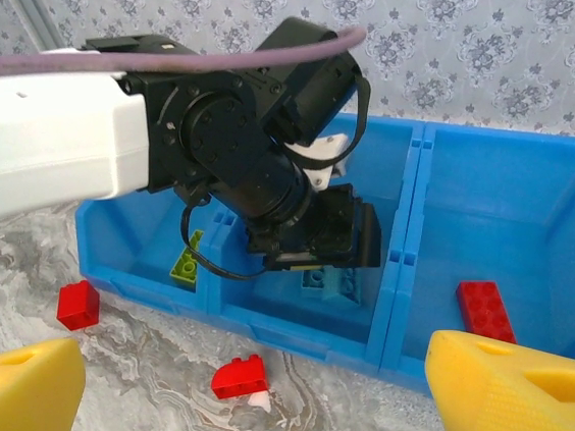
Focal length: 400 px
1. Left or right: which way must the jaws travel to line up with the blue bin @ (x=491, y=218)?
Should be right.
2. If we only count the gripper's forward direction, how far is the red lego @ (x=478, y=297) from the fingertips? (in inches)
Roughly 8.8 inches ahead of the tips.
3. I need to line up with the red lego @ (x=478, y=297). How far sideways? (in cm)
Just about 21.0 centimetres to the right.
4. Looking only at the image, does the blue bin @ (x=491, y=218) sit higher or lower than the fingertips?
The blue bin @ (x=491, y=218) is higher in the image.
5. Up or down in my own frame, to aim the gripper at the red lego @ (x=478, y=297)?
Go down.
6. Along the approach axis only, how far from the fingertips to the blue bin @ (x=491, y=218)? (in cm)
Approximately 31.9 centimetres.
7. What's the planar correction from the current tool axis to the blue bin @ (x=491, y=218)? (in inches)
You'd move 10.6 inches to the right and 5.1 inches down.
